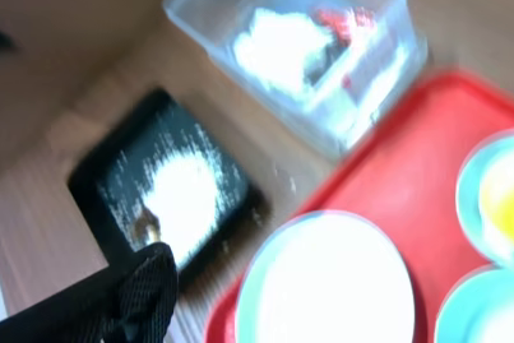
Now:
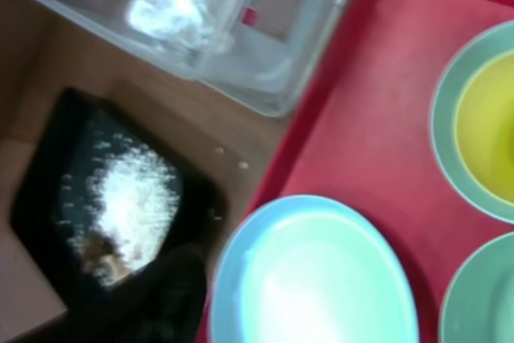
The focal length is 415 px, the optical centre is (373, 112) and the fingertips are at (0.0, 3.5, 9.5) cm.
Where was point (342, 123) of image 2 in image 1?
[383, 172]
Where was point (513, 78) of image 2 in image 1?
out of view
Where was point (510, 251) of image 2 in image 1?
[489, 288]
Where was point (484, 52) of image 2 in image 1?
[507, 145]
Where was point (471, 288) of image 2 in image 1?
[460, 306]
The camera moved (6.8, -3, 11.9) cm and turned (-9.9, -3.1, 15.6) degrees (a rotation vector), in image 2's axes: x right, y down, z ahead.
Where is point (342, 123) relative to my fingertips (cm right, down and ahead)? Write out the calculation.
Same point in image 1: (383, 172)
Lens distortion: small
Corrected for the turn = (383, 172) rotated by (9.9, 3.1, -15.6) degrees = (411, 93)
Parallax in x = 411 - 342 = 69 px
Pixels from centre = 411 - 373 = 38 px
Depth = (focal length * move right - pixels from centre * move ahead) / parallax = (415 * 6.8 - 38 * 11.9) / 69 = (2822 - 452.2) / 69 = 2369.8 / 69 = 34.3 cm
Right of the camera = (x - centre x) * depth / focal length = (342 - 373) * 34.3 / 415 = -2.6 cm
Down from the camera = (y - centre y) * depth / focal length = (123 - 112) * 34.3 / 415 = 0.9 cm
From the fingertips = (right, down, depth) - fingertips = (-2.6, 0.9, 34.3) - (0.0, 3.5, 9.5) = (-2.6, -2.6, 24.8) cm
Between the fingers? no
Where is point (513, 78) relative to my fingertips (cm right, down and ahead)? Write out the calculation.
Same point in image 1: out of view, so can't triangulate
Depth ~ 20.7 cm
Right of the camera = (x - centre x) * depth / focal length = (513 - 373) * 20.7 / 415 = 7.0 cm
Down from the camera = (y - centre y) * depth / focal length = (78 - 112) * 20.7 / 415 = -1.7 cm
From the fingertips = (right, down, depth) - fingertips = (7.0, -1.7, 20.7) - (0.0, 3.5, 9.5) = (7.0, -5.2, 11.2) cm
Between the fingers? no
